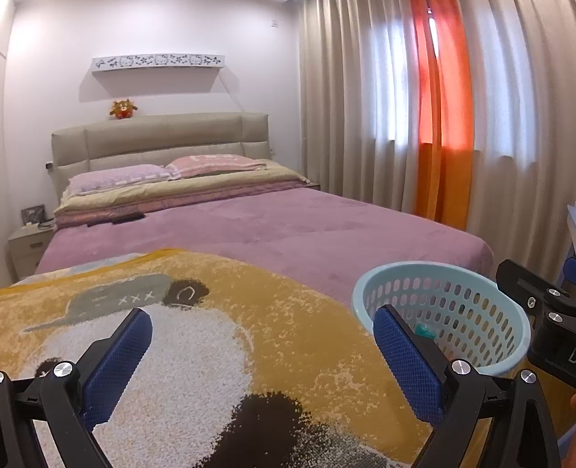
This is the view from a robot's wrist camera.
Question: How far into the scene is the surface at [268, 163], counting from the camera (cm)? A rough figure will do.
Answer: approximately 215 centimeters

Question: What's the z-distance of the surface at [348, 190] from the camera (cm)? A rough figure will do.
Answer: approximately 241 centimeters

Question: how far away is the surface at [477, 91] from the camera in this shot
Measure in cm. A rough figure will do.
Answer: approximately 130 centimeters

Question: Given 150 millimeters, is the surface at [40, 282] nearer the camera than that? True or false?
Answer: false

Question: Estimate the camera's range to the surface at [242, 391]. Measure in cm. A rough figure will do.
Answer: approximately 18 centimeters

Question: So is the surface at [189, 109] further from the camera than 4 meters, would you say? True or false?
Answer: false

